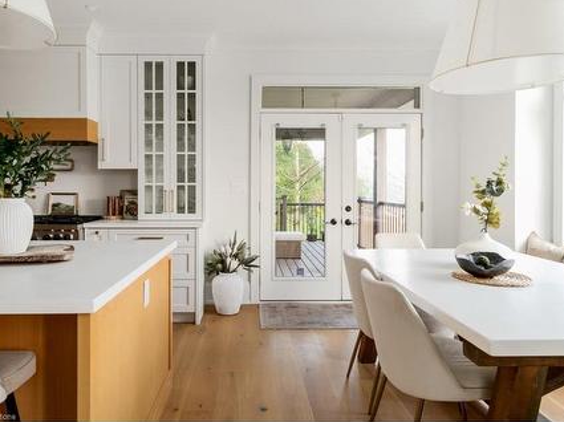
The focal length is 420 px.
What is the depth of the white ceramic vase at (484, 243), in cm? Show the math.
Opposite edges: (455, 250), (513, 252)
Actual size ≈ 30.8 cm
Size in the image = √((513 - 455)² + (252 - 250)²) = 58 px
Distance = focal length · actual size / size in the image = 420 · 30.8 / 58 = 223.0 cm
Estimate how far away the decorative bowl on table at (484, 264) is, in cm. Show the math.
Opposite edges: (457, 263), (514, 263)
Actual size ≈ 26.8 cm
Size in the image = 514 - 457 = 57 px
Distance = focal length · actual size / size in the image = 420 · 26.8 / 57 = 197.5 cm
